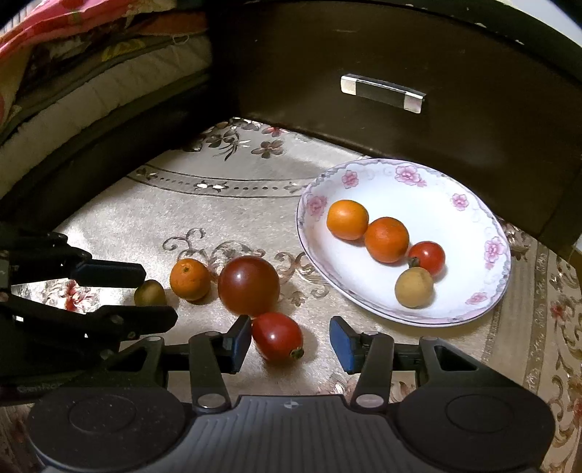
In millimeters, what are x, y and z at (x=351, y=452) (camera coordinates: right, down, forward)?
(11, 36, 39)

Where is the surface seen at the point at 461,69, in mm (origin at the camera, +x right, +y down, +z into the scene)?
(156, -174, 168)

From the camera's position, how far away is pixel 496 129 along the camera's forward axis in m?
0.184

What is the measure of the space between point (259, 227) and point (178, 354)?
0.169 metres

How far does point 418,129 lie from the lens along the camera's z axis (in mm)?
243

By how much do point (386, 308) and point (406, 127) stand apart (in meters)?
0.205

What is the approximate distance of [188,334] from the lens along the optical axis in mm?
177

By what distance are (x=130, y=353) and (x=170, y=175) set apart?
28.6 centimetres

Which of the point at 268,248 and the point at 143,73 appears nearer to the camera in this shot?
the point at 268,248

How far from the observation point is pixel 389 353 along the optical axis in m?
0.082

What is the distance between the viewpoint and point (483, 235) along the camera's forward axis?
197 mm

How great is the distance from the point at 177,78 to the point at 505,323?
1.635ft

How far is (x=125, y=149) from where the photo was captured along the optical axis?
296 mm

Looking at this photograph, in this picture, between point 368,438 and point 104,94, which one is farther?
point 104,94

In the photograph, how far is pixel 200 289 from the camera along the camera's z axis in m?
0.184

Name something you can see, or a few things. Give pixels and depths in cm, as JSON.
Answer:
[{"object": "tan round fruit", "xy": [415, 286], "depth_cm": 16.2}, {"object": "metal handle", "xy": [382, 93], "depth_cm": 22.5}, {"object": "red cherry tomato", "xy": [427, 256], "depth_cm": 17.7}]

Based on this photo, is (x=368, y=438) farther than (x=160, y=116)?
No

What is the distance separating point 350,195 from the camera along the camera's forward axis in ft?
0.810
